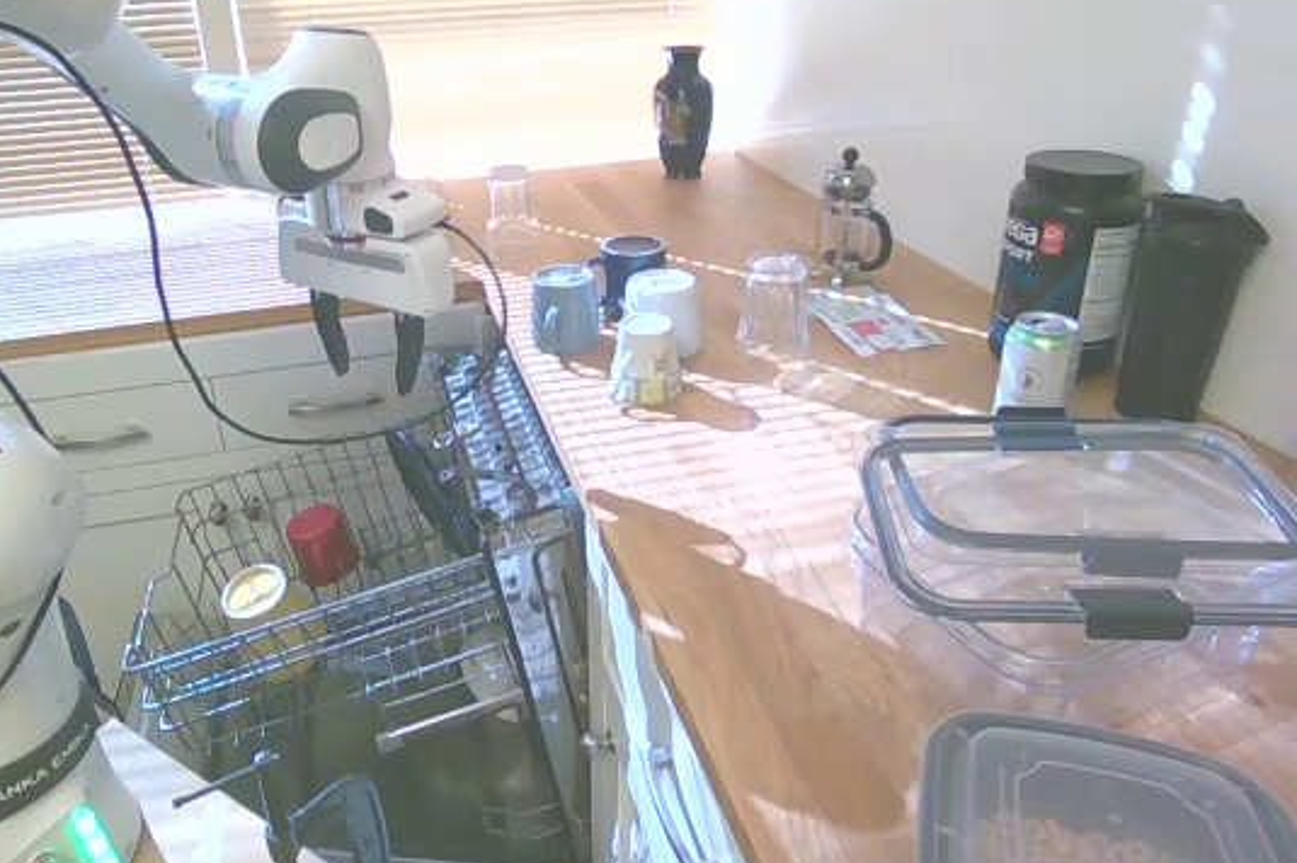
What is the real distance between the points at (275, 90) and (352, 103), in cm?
6.9
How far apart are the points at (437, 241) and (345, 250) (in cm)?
10.0
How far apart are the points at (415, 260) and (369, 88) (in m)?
0.156
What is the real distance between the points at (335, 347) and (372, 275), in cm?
11.9
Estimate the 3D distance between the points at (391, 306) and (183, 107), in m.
0.257
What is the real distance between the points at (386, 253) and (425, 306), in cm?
6.2
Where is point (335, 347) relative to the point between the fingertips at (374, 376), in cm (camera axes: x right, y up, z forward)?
-4.0, 3.0, 0.2
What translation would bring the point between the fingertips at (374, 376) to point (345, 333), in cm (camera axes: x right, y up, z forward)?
-3.2, 4.5, 1.0
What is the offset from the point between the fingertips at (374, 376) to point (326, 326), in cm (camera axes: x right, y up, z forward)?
-4.9, 5.2, -0.2
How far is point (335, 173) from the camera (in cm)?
79.3
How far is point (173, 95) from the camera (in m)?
0.793
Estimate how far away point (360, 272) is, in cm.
90.4
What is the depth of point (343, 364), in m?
0.991
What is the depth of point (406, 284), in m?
0.875
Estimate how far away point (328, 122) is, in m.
0.775
